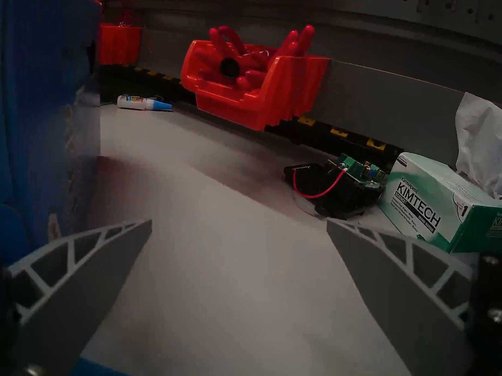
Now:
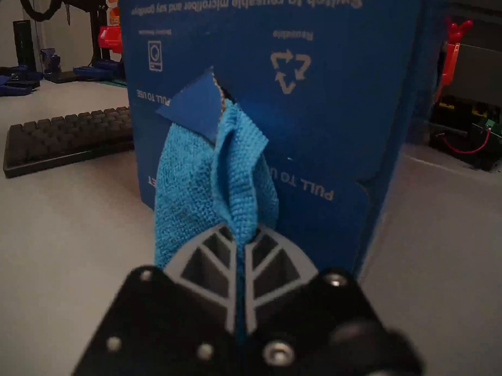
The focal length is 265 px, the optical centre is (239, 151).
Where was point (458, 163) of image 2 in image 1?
[301, 207]
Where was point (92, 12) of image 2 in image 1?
hidden
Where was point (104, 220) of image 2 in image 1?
out of view
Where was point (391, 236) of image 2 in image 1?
hidden
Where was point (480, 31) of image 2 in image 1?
[369, 46]
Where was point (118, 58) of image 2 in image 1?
hidden
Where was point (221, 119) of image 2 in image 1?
out of view
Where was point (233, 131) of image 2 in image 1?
out of view
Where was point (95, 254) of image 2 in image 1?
out of view
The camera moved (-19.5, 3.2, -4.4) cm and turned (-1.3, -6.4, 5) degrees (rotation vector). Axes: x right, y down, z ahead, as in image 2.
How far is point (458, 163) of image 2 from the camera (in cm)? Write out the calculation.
Same point in image 1: (301, 207)
Lens distortion: too large to triangulate
Estimated depth ≈ 32.9 cm
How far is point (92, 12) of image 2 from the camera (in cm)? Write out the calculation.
Same point in image 1: hidden, so can't triangulate
Estimated depth ≈ 80.3 cm
